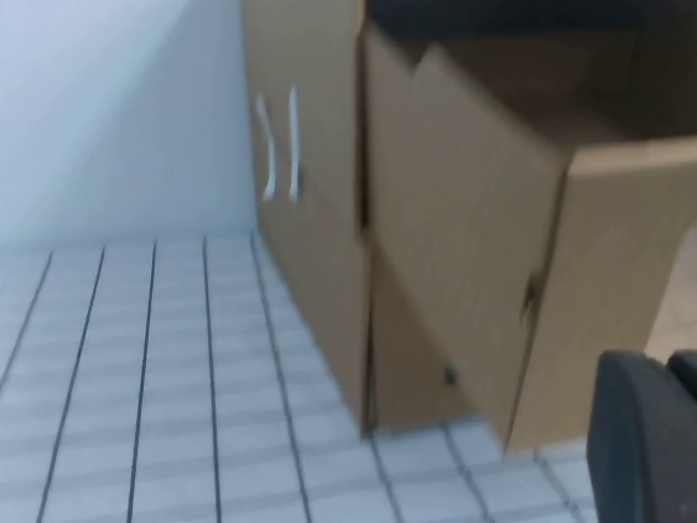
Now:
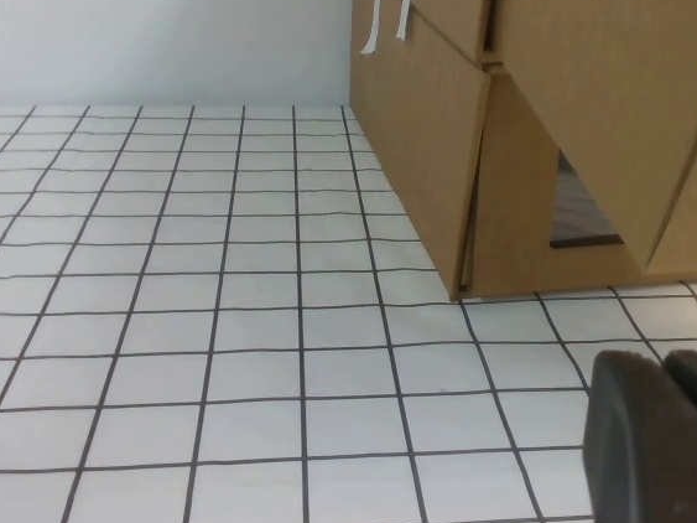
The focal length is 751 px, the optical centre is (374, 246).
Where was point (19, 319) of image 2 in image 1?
out of view
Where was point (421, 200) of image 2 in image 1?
[327, 338]
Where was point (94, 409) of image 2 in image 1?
out of view
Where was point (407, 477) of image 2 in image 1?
out of view
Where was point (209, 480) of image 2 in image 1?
out of view
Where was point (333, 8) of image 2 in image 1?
[232, 148]
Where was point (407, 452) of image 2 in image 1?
out of view
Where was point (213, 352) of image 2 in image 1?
out of view
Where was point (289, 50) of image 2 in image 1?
[193, 189]
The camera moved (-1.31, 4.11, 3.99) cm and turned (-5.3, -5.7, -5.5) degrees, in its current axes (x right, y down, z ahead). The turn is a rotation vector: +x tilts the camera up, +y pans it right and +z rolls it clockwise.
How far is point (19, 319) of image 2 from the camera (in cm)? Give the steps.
In image 1: out of view, so can't triangulate
Estimated depth ≈ 37.8 cm
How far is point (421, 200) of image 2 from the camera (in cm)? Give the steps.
In image 1: (327, 338)
Lens distortion: small
Corrected for the turn = (327, 338) rotated by (5.3, 5.7, 5.5) degrees = (397, 267)
Disparity in y = 267 - 200 = 67 px
Pixels from centre = 267 - 246 = 21 px
Depth = (focal length · move down - pixels from centre · move ahead) / disparity = (751 · 4.11 - 21 · 3.99) / 67 = (3086.61 - 83.79) / 67 = 3002.82 / 67 = 44.8 cm
